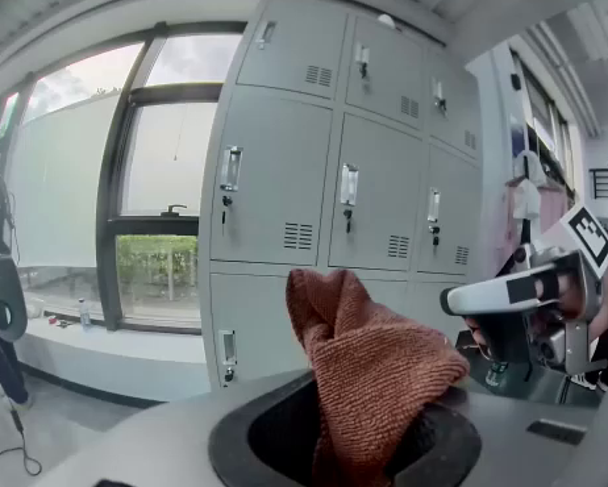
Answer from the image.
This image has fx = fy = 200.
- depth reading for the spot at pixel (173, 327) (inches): 42.8
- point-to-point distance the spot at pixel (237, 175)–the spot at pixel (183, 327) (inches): 43.6
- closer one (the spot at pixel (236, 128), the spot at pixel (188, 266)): spot at pixel (236, 128)
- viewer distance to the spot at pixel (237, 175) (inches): 17.9
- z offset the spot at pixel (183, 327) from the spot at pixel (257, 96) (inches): 25.5
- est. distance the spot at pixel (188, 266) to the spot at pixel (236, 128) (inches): 40.4
